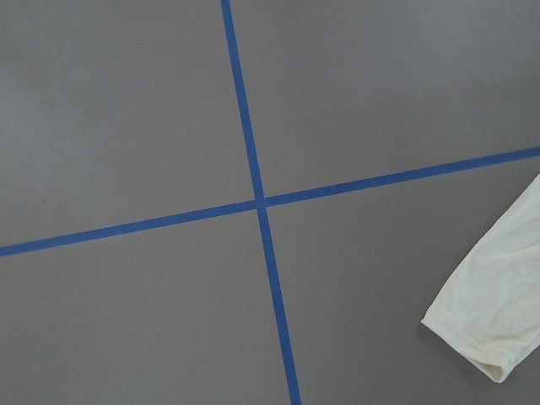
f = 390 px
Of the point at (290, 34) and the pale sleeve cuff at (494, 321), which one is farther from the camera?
the point at (290, 34)

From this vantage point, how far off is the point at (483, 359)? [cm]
roughly 36.8 centimeters

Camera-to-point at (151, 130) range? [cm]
roughly 42.5 centimeters

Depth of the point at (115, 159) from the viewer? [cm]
roughly 42.1 centimeters

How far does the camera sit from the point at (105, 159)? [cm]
roughly 42.2 centimeters

